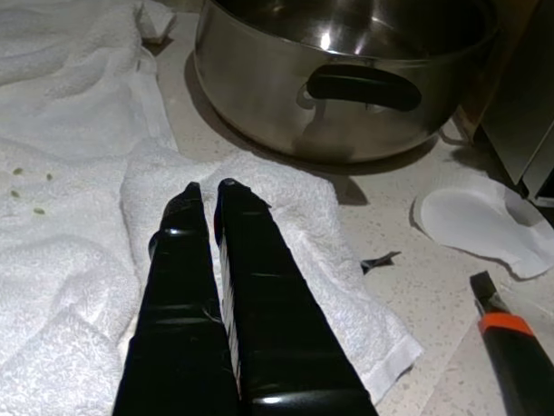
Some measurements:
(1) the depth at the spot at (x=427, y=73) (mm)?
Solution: 447 mm
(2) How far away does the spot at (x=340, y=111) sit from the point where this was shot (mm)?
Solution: 461 mm
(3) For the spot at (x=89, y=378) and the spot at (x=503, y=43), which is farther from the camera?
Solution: the spot at (x=503, y=43)
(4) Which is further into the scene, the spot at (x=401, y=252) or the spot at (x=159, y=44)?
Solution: the spot at (x=159, y=44)
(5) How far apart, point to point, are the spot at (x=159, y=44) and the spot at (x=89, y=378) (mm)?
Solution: 411 mm
